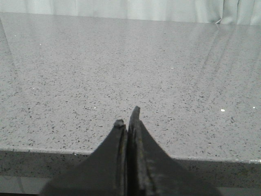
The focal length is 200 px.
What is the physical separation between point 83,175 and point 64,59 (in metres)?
0.34

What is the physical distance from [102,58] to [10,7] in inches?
22.90

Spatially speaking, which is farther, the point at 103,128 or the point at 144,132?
the point at 103,128

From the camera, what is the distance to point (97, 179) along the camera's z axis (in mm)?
61

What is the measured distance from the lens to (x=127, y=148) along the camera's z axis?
110 millimetres

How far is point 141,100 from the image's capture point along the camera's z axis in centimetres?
26.7

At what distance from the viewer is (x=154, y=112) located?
244mm

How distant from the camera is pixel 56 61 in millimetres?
371

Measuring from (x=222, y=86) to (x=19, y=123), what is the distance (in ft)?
0.93

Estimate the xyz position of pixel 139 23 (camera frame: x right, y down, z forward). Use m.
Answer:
(0.031, -0.227, 0.696)

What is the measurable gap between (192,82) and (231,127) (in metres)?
0.11

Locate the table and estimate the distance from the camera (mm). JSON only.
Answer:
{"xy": [122, 73], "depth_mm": 336}

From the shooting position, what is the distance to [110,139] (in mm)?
94

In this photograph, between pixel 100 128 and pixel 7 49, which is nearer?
pixel 100 128

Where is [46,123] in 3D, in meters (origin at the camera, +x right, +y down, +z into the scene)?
(-0.092, 0.037, 0.218)

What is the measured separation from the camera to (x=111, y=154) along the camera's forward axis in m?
0.08

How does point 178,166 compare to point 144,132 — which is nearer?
point 178,166

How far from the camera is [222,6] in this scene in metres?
0.72
